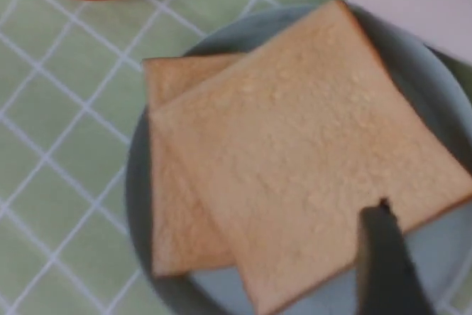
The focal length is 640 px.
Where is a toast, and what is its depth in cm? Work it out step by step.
Position in the image: (302, 141)
Opposite edges: (209, 212), (404, 97)
Apparent size = √((404 − 209)² + (212 − 97)²) = 226 px
Actual size ≈ 11.0 cm
Distance = focal length × actual size ÷ apparent size = 640 × 11.0 ÷ 226 = 31.2 cm
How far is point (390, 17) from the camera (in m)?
0.32
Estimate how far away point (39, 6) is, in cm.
44.2
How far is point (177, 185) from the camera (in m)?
0.34
